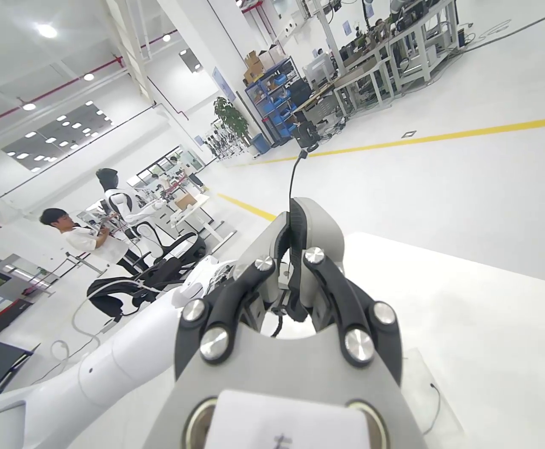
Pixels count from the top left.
1. What's the range from the camera to point (368, 27)?
1. 1.630 m 2. 3.339 m
2
2. Measure point (368, 27) to point (336, 43), straight line.
1. 0.407 m 2. 0.786 m
2
3. What's the depth of point (389, 216) in this frame?
1. 2.228 m 2. 1.527 m 3. 1.046 m 4. 0.717 m
2
4. Tell me: point (495, 206) or point (336, 43), which is nearer the camera?
1. point (336, 43) 2. point (495, 206)
2
5. Measure how far point (450, 239) and point (458, 364) are from each other.
1. 0.261 m 2. 2.289 m 3. 1.109 m 4. 0.538 m
3
